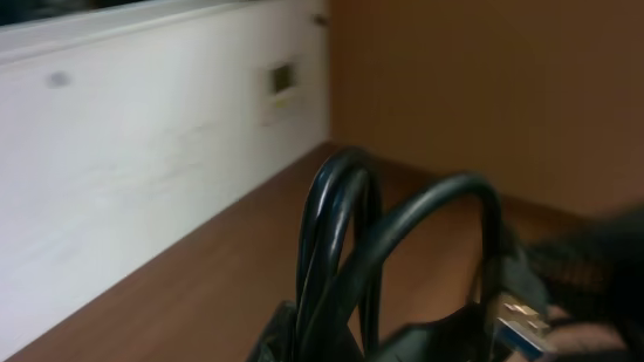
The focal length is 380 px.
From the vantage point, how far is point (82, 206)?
0.53m

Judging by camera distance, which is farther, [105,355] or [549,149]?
[549,149]

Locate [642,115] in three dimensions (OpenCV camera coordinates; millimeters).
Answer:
(516, -105, 618)

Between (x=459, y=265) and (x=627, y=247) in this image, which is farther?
(x=459, y=265)

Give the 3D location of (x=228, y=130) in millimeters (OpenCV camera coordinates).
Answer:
(-179, -96, 728)

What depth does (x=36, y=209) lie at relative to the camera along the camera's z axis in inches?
19.12

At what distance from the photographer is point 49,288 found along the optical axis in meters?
0.53

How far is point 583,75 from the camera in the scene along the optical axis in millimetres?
641

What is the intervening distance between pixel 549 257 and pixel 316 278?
0.486 ft

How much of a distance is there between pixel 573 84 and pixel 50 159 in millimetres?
811

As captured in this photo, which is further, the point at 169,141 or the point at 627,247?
the point at 169,141

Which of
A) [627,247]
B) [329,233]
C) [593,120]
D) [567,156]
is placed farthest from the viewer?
[567,156]

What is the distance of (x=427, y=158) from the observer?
34.93 inches

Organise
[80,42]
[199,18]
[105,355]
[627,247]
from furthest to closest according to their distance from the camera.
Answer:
[199,18] > [105,355] > [80,42] > [627,247]

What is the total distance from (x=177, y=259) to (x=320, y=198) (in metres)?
0.64

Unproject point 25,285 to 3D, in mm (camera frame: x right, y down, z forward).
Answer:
(-402, 141, 499)

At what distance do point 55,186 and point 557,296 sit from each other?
568 mm

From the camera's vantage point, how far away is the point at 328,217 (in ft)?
0.29

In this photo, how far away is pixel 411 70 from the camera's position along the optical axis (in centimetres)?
81.5

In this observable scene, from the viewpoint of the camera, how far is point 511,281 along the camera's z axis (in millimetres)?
169

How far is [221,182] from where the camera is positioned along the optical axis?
0.75 metres

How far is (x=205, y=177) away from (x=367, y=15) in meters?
0.48

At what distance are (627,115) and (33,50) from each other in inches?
33.99
